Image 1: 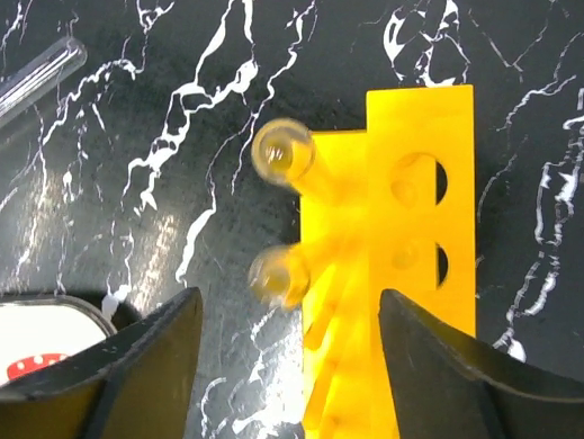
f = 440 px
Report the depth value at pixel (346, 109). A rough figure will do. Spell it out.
ten inches
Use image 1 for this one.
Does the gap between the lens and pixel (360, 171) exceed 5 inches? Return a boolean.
true
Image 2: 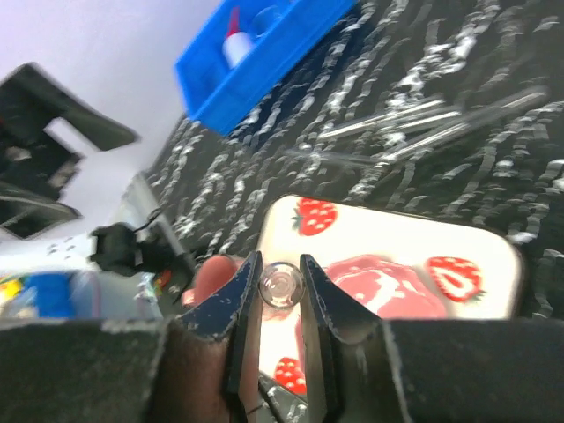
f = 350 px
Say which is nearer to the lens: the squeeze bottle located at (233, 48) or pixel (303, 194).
pixel (303, 194)
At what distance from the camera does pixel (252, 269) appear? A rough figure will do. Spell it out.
five inches
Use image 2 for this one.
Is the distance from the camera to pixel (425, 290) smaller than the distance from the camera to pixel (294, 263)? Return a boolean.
true
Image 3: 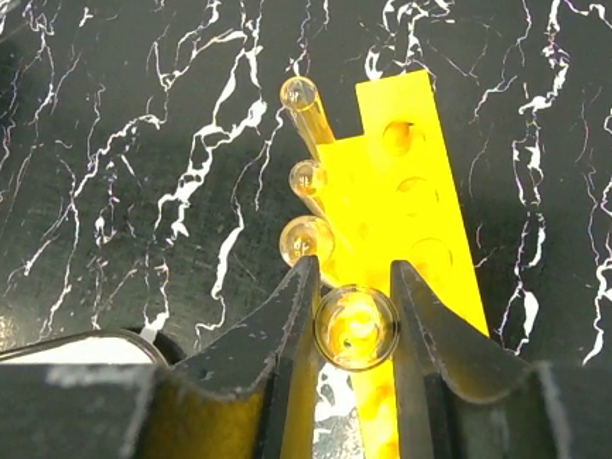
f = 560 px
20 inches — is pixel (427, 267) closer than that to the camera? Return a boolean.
true
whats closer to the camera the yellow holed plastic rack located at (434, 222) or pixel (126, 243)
the yellow holed plastic rack located at (434, 222)
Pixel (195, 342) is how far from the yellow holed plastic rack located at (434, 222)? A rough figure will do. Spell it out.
seven inches
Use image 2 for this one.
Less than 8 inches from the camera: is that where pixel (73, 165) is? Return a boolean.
false
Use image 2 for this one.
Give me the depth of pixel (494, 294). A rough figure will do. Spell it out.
thirteen inches
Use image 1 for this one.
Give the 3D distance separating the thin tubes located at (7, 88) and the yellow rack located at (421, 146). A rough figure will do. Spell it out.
ten inches
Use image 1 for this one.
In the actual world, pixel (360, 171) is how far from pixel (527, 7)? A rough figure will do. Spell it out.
five inches
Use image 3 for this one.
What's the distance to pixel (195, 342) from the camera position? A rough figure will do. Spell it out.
fifteen inches
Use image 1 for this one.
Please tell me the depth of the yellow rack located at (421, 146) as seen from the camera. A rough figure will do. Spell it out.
six inches
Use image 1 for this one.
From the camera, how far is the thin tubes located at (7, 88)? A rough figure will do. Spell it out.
eleven inches
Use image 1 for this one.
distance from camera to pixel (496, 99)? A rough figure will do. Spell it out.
ten inches
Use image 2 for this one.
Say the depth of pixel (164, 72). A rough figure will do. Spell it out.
thirty-one inches
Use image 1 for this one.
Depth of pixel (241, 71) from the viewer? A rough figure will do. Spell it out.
eleven inches
